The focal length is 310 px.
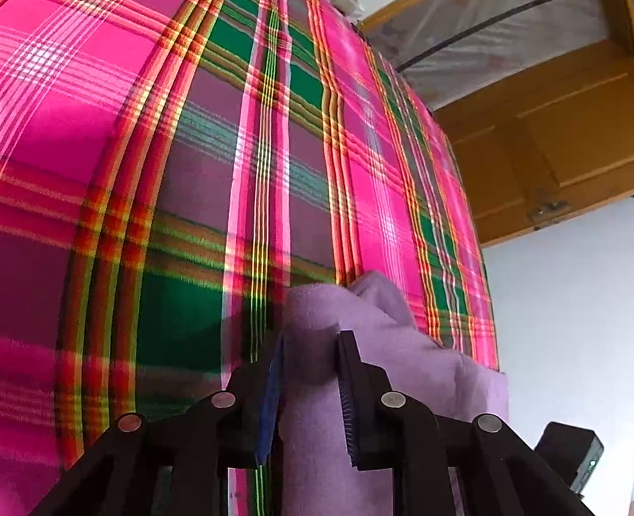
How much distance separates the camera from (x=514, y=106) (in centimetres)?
130.6

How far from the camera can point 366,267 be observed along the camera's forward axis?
221 mm

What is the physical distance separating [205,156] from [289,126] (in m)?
0.081

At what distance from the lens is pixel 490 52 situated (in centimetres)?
131.3

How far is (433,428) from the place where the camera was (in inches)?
2.65

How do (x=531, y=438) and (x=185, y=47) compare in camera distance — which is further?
(x=531, y=438)

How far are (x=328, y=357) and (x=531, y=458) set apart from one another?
0.091 metres

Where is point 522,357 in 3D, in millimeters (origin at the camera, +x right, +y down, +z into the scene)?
(885, 426, 1093)

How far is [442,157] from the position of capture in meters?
0.538

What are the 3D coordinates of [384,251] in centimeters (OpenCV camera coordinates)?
(5.4, -0.5, 24.8)

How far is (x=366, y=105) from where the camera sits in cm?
31.9

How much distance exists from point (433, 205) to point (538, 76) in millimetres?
1713

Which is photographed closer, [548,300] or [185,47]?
[185,47]

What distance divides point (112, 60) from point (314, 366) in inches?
7.04

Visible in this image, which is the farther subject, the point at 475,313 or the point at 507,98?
the point at 507,98

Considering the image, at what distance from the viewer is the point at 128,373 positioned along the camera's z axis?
0.091 m

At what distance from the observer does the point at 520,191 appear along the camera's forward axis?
1.127 metres
